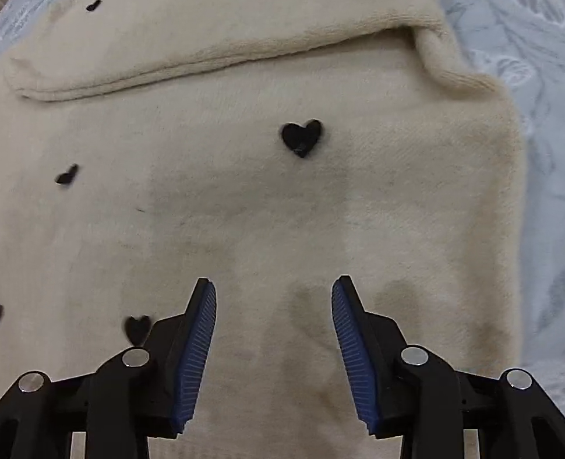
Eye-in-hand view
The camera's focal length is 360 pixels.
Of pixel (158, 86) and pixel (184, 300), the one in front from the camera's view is pixel (184, 300).
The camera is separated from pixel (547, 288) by 130 mm.
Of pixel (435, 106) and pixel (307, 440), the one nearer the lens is pixel (307, 440).
